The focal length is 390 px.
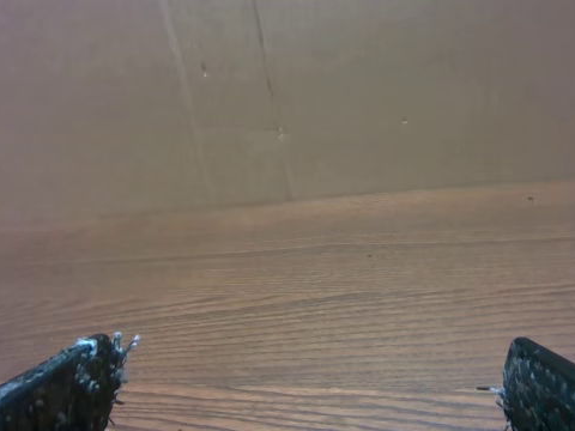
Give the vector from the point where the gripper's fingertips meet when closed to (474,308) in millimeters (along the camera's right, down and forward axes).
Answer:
(166, 51, 250)

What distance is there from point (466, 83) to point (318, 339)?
1.336 ft

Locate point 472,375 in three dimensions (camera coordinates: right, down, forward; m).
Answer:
(0.141, 0.122, 0.284)

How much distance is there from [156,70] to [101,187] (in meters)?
0.253

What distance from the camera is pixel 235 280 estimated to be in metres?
0.472

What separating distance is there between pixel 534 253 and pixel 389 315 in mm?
182

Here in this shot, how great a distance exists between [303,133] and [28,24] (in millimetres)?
465

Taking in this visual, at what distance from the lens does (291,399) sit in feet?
0.991

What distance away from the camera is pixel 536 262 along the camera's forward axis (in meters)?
0.383

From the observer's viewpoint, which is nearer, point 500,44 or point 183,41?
point 500,44

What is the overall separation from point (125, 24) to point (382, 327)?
0.569 metres

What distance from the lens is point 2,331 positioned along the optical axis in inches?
18.64

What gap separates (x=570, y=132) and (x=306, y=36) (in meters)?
0.398

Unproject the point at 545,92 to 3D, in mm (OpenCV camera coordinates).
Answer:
(354, -168, 502)

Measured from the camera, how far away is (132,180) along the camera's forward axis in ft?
2.352

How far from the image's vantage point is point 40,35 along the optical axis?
25.14 inches

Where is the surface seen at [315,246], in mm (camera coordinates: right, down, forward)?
(38, 40, 507)

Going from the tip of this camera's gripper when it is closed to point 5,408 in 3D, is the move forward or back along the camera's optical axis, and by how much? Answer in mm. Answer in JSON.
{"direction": "back", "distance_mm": 31}

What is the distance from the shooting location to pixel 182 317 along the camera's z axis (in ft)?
1.400

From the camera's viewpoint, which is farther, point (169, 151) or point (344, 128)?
point (169, 151)

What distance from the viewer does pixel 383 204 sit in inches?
22.76

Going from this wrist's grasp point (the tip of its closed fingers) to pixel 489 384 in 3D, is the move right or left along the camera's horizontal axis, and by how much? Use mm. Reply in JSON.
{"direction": "right", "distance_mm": 141}

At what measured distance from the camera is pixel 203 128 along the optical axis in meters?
0.643

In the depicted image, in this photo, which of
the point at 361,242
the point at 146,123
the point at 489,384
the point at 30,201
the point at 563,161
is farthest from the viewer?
the point at 30,201

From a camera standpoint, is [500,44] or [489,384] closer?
[489,384]

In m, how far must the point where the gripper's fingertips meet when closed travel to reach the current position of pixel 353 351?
0.257

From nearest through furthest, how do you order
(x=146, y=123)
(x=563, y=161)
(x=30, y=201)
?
(x=563, y=161) < (x=146, y=123) < (x=30, y=201)
